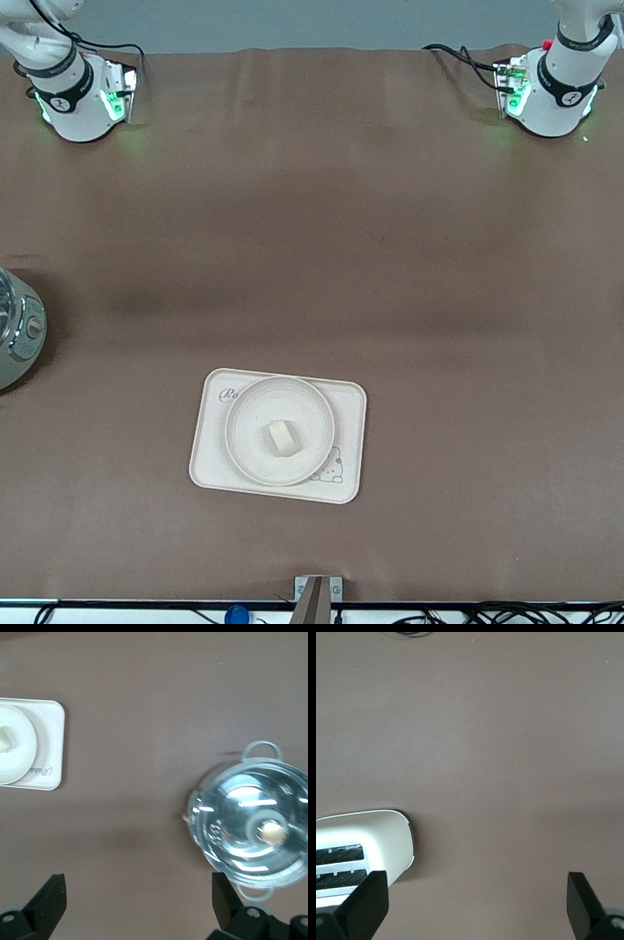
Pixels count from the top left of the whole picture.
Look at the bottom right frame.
Prompt: If you want to line up with the cream two-slot toaster at (337, 858), is it a left or a right move? Answer in JSON.
Response: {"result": "left"}

Prompt: Distance the end effector must still advance to draw level with the cream two-slot toaster at (337, 858)? (Unit: inches) Answer in JSON.
Response: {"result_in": 13.6}

